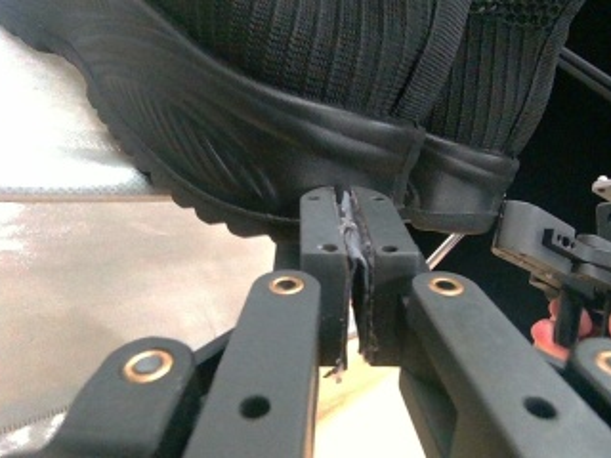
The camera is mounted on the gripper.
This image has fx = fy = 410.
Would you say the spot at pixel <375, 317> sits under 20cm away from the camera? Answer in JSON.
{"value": true}
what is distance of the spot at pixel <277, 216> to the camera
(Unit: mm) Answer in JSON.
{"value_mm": 132}
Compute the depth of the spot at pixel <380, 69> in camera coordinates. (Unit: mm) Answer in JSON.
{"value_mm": 129}
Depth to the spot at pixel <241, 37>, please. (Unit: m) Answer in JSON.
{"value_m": 0.115}
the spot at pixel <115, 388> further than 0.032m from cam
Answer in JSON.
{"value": true}
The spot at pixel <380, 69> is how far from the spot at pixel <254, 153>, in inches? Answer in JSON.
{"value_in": 1.9}
